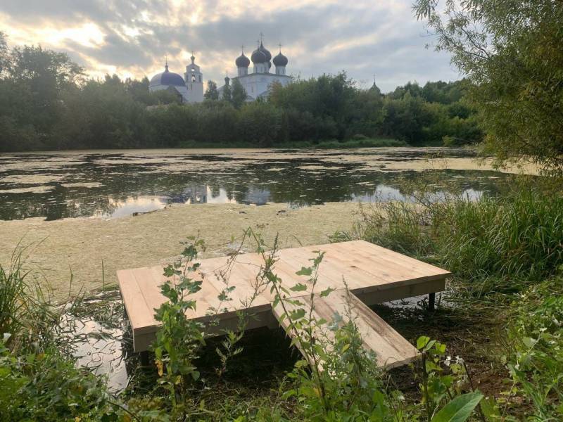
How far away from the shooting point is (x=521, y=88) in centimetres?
398

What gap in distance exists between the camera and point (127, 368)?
1882mm

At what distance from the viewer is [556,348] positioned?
1.39 meters

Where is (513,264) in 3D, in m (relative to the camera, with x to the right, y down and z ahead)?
(1.49, 0.35, 2.69)

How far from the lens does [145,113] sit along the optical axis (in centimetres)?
2370

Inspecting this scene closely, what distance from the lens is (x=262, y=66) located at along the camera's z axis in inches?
2144

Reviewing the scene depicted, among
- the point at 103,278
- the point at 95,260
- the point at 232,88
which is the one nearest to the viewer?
the point at 103,278

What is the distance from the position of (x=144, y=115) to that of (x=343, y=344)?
968 inches

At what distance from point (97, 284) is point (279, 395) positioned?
5.83 ft

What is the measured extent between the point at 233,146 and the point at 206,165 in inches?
511

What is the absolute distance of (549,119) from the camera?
12.0 ft

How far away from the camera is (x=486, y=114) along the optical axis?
461 cm

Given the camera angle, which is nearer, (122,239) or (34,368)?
(34,368)

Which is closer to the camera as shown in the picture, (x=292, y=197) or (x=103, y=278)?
(x=103, y=278)

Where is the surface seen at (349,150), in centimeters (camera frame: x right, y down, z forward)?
(356, -316, 2195)

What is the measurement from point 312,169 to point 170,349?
10.5 m

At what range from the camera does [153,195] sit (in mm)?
6969

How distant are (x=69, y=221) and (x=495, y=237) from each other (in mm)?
4366

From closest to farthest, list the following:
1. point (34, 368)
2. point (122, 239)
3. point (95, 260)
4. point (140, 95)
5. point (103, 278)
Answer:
point (34, 368), point (103, 278), point (95, 260), point (122, 239), point (140, 95)

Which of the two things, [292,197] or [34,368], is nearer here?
[34,368]

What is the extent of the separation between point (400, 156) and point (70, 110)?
1703 centimetres

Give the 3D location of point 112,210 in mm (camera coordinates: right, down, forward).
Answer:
(-2304, -5, 5695)

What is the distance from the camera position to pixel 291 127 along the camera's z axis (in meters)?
27.2
